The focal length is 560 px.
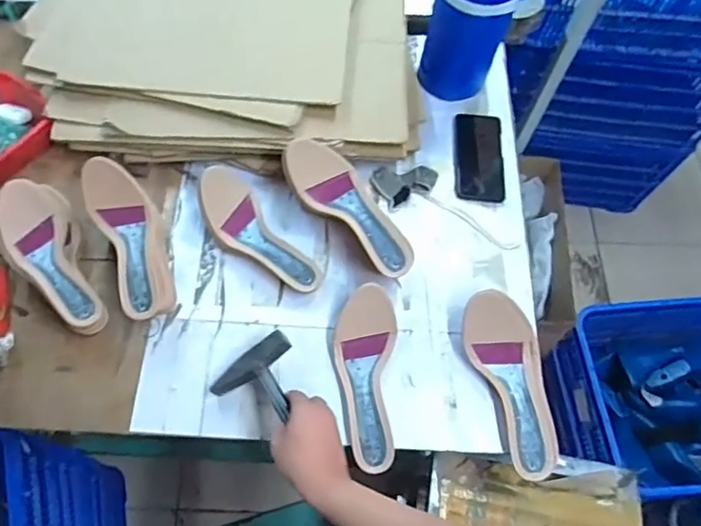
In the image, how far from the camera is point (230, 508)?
135.1 centimetres

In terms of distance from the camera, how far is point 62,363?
2.515 feet

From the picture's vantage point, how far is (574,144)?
5.359 feet

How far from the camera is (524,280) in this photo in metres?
0.861

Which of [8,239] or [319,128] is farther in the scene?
[319,128]

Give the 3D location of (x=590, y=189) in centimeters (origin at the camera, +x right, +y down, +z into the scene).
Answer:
(73.1, -22.2, 179.4)

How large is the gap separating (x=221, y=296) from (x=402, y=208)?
1.061 ft

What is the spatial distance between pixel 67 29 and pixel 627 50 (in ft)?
3.887

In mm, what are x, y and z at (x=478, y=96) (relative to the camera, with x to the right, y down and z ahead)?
(226, -298, 1037)

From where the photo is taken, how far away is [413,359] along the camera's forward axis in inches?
31.31

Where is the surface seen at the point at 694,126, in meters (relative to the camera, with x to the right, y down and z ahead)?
(0.921, -0.366, 1.592)

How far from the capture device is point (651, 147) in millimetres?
1681

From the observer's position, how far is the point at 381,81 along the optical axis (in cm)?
93.6

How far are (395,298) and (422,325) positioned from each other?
0.183 feet

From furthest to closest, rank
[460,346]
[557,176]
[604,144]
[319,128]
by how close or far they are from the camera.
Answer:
1. [604,144]
2. [557,176]
3. [319,128]
4. [460,346]

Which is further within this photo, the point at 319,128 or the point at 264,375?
the point at 319,128

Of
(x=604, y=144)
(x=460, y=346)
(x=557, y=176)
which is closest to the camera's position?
(x=460, y=346)

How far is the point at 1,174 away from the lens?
0.862 m

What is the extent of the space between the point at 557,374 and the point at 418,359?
2.577 feet

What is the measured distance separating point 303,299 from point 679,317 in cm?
113.9

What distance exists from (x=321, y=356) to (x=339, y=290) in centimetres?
9.9

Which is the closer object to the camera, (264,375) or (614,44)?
(264,375)

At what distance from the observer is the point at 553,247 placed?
1.425 metres
